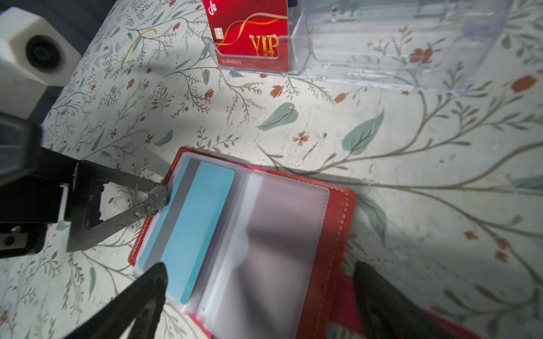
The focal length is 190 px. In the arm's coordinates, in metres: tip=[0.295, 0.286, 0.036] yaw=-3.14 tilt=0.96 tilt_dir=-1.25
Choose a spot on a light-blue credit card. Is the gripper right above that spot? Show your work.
Light-blue credit card: pixel (202, 214)
Where the gripper would land: (272, 271)
Gap right in the image ~ -0.050 m
Gap up in the image ~ 0.034 m
Image right, in the arm's axes = (cos(yaw), sin(yaw)) = (cos(-3.14), sin(-3.14)) = (-1.000, -0.002)
Image up, in the arm's axes = (-sin(yaw), cos(yaw)) = (0.002, -1.000)
Move = gap right * image right + gap up * image up = -0.050 * (-1.000, -0.002) + 0.034 * (0.002, -1.000) = (0.050, -0.034) m
New position = tip + move = (0.295, 0.286) + (0.050, -0.034) = (0.345, 0.252) m
Length of the move = sqrt(0.050**2 + (-0.034)**2) = 0.060 m
Lined up (within 0.02 m)? 0.060 >= 0.02, so no
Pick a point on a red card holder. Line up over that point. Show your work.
Red card holder: pixel (338, 234)
Where the gripper would land: (272, 271)
Gap right in the image ~ 0.039 m
Gap up in the image ~ 0.017 m
Image right, in the arm's axes = (cos(yaw), sin(yaw)) = (cos(-3.14), sin(-3.14)) = (-1.000, -0.002)
Image up, in the arm's axes = (-sin(yaw), cos(yaw)) = (0.002, -1.000)
Move = gap right * image right + gap up * image up = 0.039 * (-1.000, -0.002) + 0.017 * (0.002, -1.000) = (-0.039, -0.017) m
New position = tip + move = (0.295, 0.286) + (-0.039, -0.017) = (0.256, 0.269) m
Length of the move = sqrt((-0.039)**2 + (-0.017)**2) = 0.043 m
Lined up before the move (within 0.02 m)? 0.043 >= 0.02, so no
